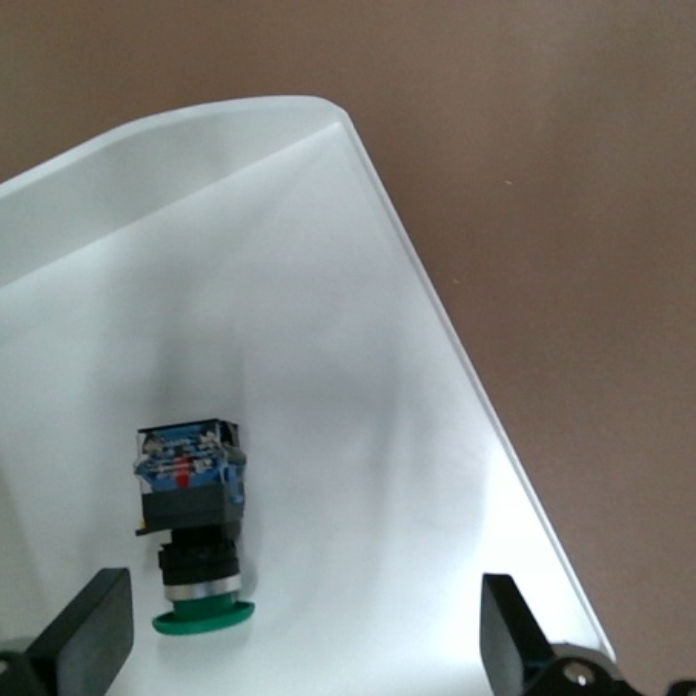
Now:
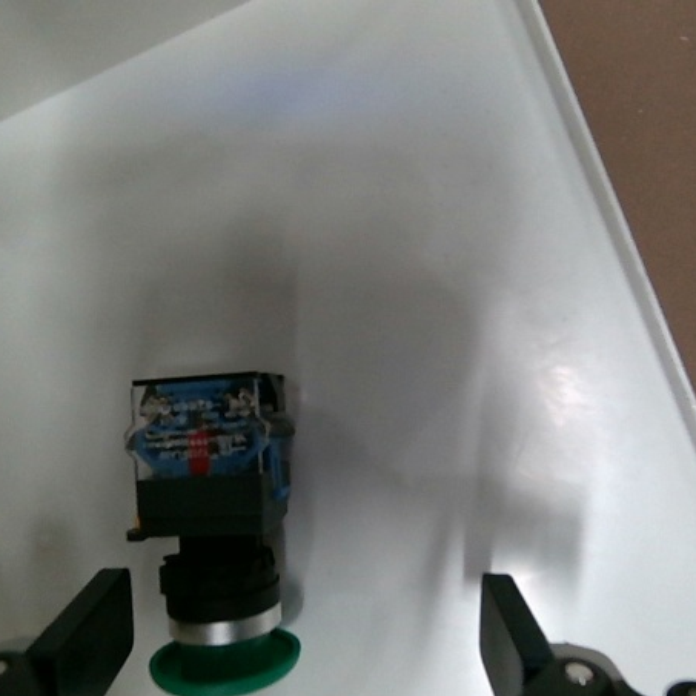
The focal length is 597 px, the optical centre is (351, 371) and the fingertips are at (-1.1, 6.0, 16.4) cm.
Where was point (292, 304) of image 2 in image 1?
[242, 376]
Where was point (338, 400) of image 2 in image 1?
[275, 438]
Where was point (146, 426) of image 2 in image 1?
[147, 458]
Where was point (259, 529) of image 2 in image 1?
[223, 519]
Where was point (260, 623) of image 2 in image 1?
[226, 584]
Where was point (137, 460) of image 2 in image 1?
[142, 481]
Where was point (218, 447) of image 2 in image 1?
[195, 468]
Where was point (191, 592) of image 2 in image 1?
[179, 564]
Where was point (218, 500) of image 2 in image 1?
[196, 501]
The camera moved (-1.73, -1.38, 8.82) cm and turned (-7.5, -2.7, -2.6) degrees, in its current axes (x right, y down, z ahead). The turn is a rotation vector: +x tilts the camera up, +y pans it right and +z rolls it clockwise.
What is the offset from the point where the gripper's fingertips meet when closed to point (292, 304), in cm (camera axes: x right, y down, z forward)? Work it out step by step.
Match in image 1: (242, 376)
Lens distortion: small
With the camera's turn undone = (242, 376) rotated by (7.5, 2.7, 2.6) degrees = (272, 293)
Shift in x = 272 - 292 = -20 px
Pixels from centre = 272 - 351 = -79 px
Depth = (focal length · move right - pixels from centre · move ahead) / shift = (597 · (-1.73) - (-79) · 8.82) / (-20) = (-1032.81 - (-696.78)) / (-20) = -336.03 / (-20) = 16.8 cm
Right of the camera = (x - centre x) · depth / focal length = (292 - 351) · 16.8 / 597 = -1.7 cm
Down from the camera = (y - centre y) · depth / focal length = (304 - 371) · 16.8 / 597 = -1.9 cm
From the fingertips = (right, down, depth) - fingertips = (-1.7, -1.9, 16.8) - (-1.1, 6.0, 16.4) = (-0.6, -7.9, 0.4) cm
If I closed now, would that point be between the fingertips? no
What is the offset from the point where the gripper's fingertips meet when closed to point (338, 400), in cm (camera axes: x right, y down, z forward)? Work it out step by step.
Match in image 1: (275, 438)
Lens distortion: small
With the camera's turn undone = (275, 438) rotated by (7.5, 2.7, 2.6) degrees = (303, 357)
Shift in y = 357 - 400 = -43 px
Pixels from centre = 357 - 371 = -14 px
Depth = (focal length · move down - pixels from centre · move ahead) / shift = (597 · (-1.38) - (-14) · 8.82) / (-43) = (-823.86 - (-123.48)) / (-43) = -700.38 / (-43) = 16.3 cm
Right of the camera = (x - centre x) · depth / focal length = (338 - 351) · 16.3 / 597 = -0.4 cm
Down from the camera = (y - centre y) · depth / focal length = (400 - 371) · 16.3 / 597 = 0.8 cm
From the fingertips = (right, down, depth) - fingertips = (-0.4, 0.8, 16.3) - (-1.1, 6.0, 16.4) = (0.7, -5.2, -0.1) cm
If I closed now, would that point be between the fingertips? no
